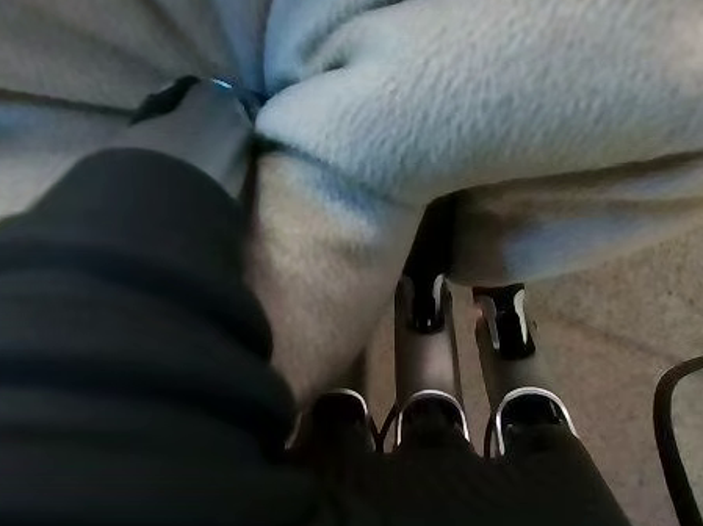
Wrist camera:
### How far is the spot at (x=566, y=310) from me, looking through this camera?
Close to 36.6 centimeters.

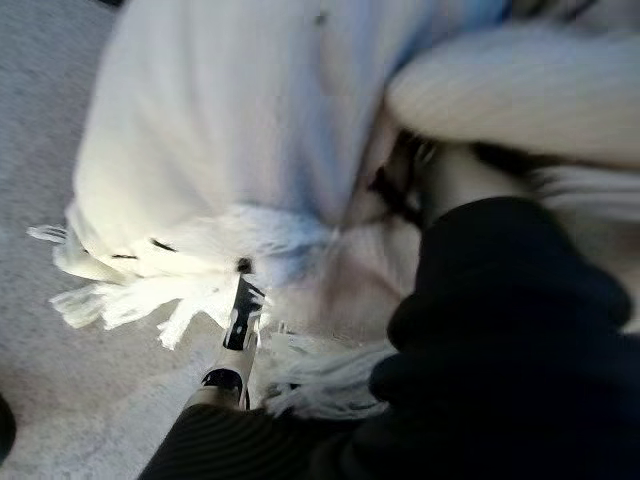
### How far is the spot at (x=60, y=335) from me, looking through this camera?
Close to 24.5 centimeters.

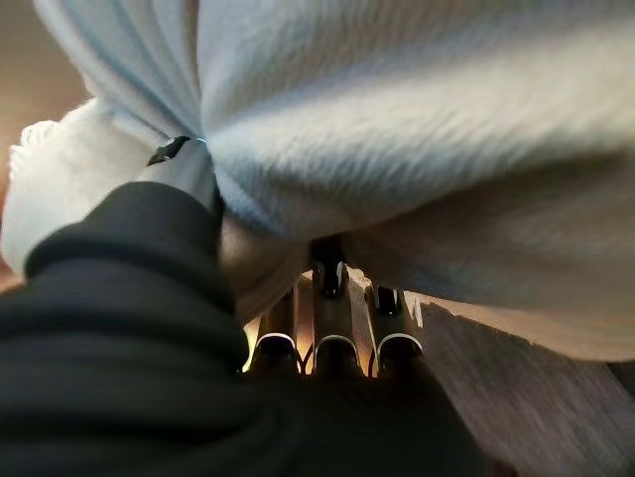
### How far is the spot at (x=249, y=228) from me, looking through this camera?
Close to 7.7 centimeters.

